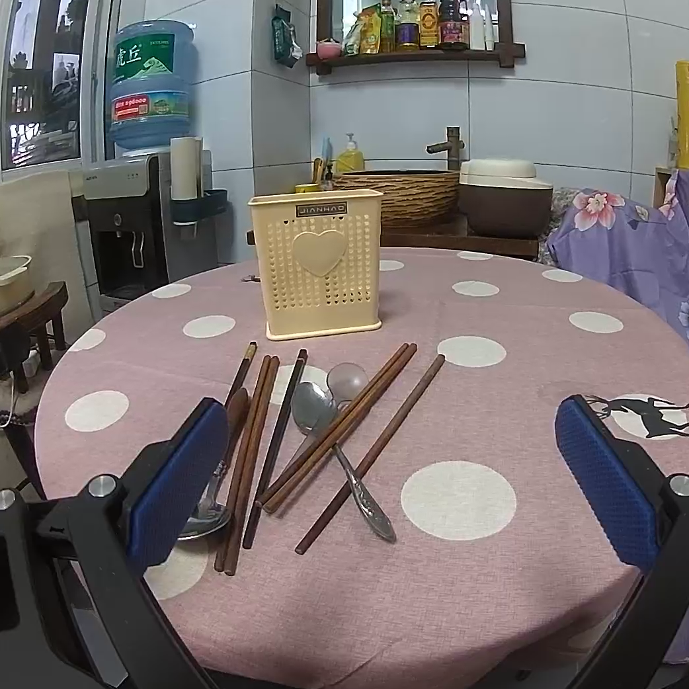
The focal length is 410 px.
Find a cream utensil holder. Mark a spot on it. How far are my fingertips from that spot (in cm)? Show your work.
Where the fingertips would meet: at (394, 396), depth ~ 12.9 cm
Cream utensil holder: at (323, 271), depth ~ 43.3 cm
Forward = object depth - fingertip depth = 43.3 - 12.9 = 30.4 cm
Right of the fingertips ~ -7.4 cm
Down from the fingertips ~ -5.0 cm
Total distance = sqrt(forward**2 + right**2 + down**2) = sqrt(30.4**2 + (-7.4)**2 + (-5.0)**2) = 31.7 cm
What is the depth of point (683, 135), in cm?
96.8
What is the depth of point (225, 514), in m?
0.195
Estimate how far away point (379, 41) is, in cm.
121.4
